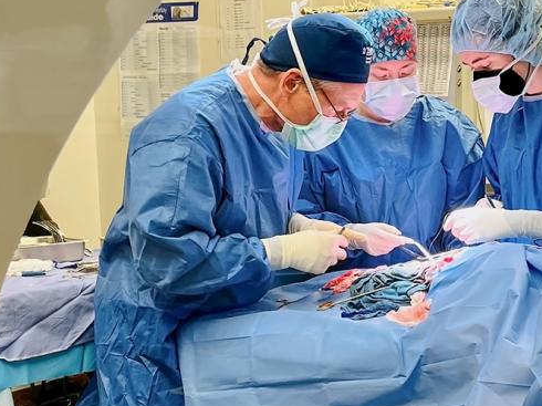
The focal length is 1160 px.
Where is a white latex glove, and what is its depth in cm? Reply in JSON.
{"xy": [499, 224], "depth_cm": 275.8}
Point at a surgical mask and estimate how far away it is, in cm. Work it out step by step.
Location: (318, 124)
Endpoints: (288, 23), (320, 149)
Size in the image = sqrt((320 - 288)**2 + (149 - 23)**2) = 130 px
Real size ~ 30.3 cm
Depth = focal length * real size / size in the image = 1160 * 30.3 / 130 = 270.4 cm
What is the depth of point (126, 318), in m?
2.494
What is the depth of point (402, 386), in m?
2.337
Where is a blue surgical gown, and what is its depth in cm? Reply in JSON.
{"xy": [163, 290], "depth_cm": 241.0}
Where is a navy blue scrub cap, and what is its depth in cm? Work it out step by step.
Location: (323, 49)
Endpoints: (268, 43), (372, 53)
Size in the image = sqrt((372 - 268)**2 + (53 - 43)**2) = 104 px
Real size ~ 23.2 cm
Depth = focal length * real size / size in the image = 1160 * 23.2 / 104 = 258.8 cm
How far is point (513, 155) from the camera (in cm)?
291.5
